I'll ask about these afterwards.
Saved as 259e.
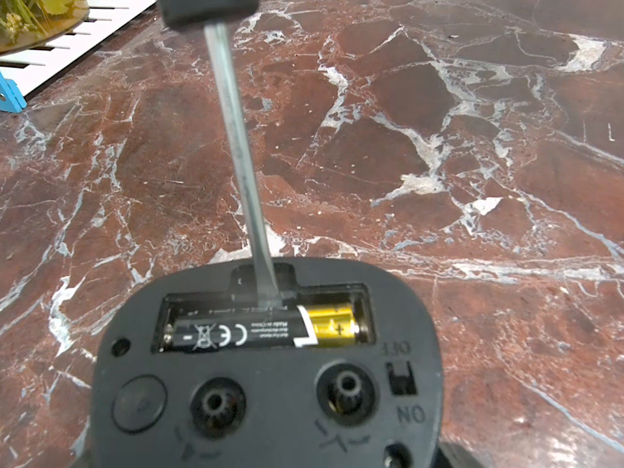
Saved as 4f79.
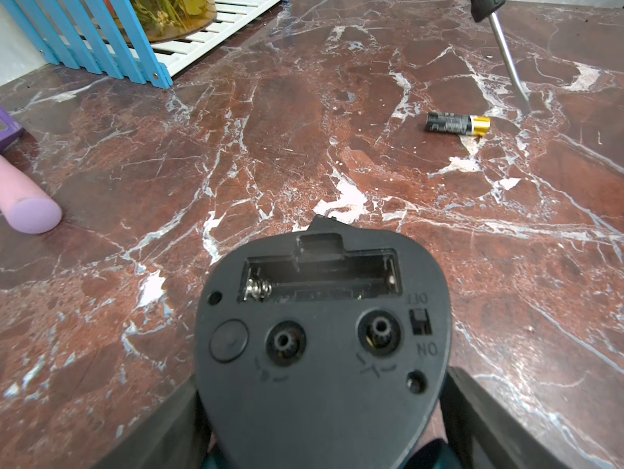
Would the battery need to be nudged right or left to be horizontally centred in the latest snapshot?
left
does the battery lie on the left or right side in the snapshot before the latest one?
left
